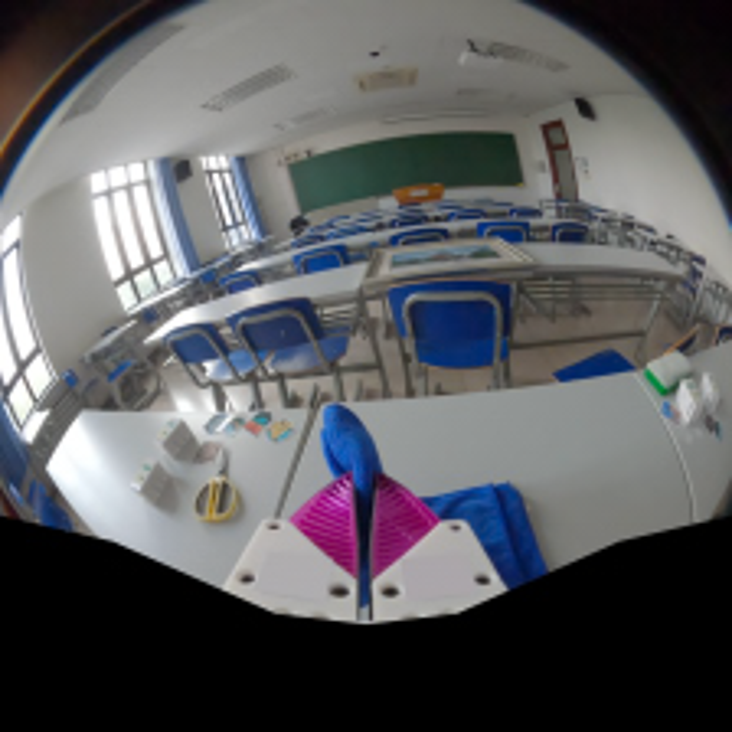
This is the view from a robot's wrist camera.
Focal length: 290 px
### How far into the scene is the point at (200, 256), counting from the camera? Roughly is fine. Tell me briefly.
Somewhere near 4.2 metres.

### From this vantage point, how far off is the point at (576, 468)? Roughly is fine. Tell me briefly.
0.3 metres.

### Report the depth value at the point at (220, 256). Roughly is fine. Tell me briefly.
4.6 metres or so.

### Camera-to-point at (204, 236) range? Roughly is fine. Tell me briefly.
Looks like 4.2 metres.

